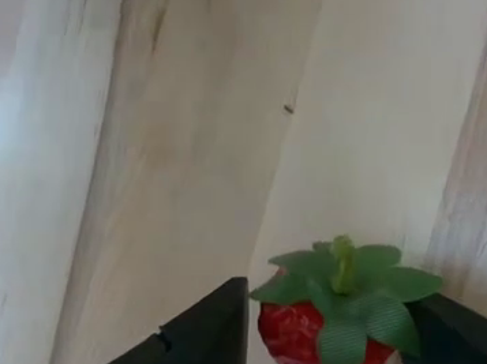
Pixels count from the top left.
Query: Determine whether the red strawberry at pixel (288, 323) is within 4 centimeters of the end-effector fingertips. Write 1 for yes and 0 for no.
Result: 1
